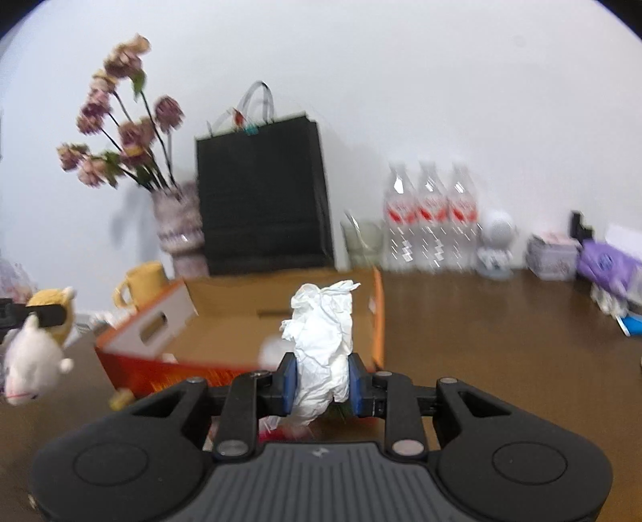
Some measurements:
Prompt: Give the depth of the crumpled white tissue at (321,341) relative to the camera. [metres] A rough figure will do. Digits only.
Response: 0.13

Prompt: How far away from the viewer does the box at (379,317) sit? [metres] A rough figure will do. Digits only.
Response: 0.29

Prompt: Find the depth of the surface at (185,251). [metres] A rough figure will do. Digits only.
Response: 0.62

